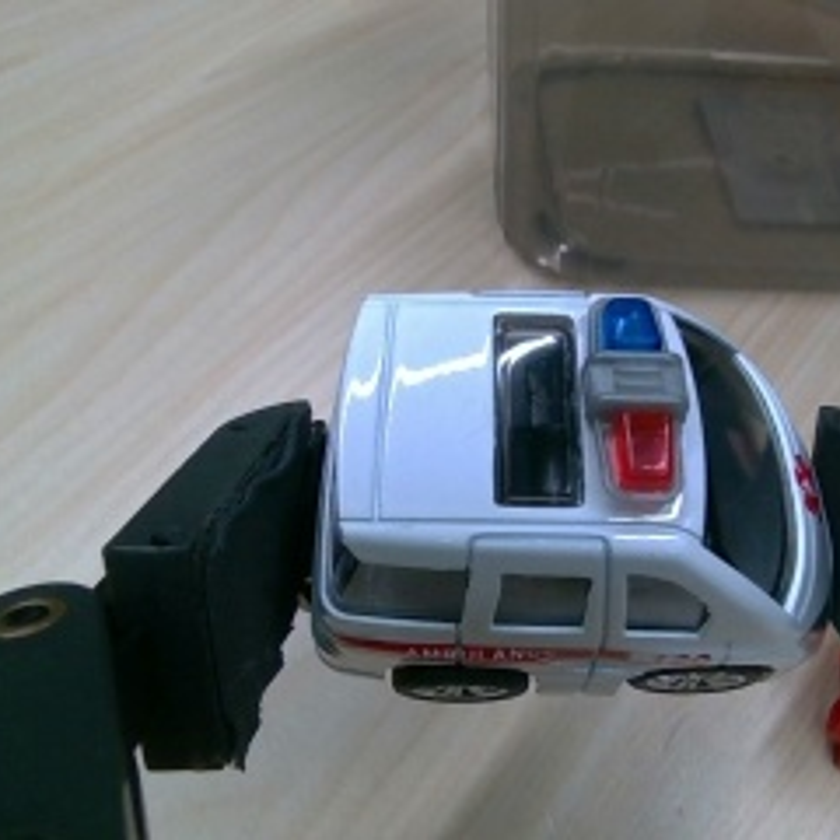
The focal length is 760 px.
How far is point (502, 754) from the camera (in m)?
0.16
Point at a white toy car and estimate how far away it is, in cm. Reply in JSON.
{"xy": [575, 540], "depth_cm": 7.6}
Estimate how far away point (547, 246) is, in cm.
21.0
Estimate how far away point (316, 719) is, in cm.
15.7
